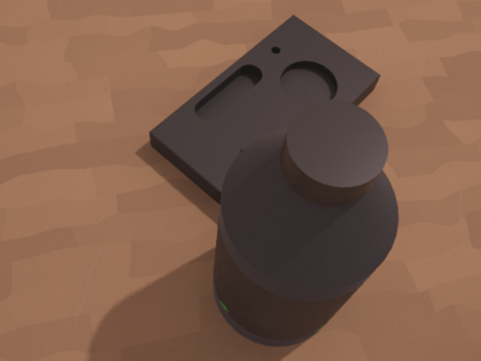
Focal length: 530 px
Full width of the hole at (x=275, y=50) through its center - 0.6 centimeters
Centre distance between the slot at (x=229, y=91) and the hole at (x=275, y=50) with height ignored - 4.3 centimeters
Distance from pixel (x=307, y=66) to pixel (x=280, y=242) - 18.4 centimeters
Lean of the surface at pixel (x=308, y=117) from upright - 90 degrees
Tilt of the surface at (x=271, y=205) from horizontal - 54 degrees
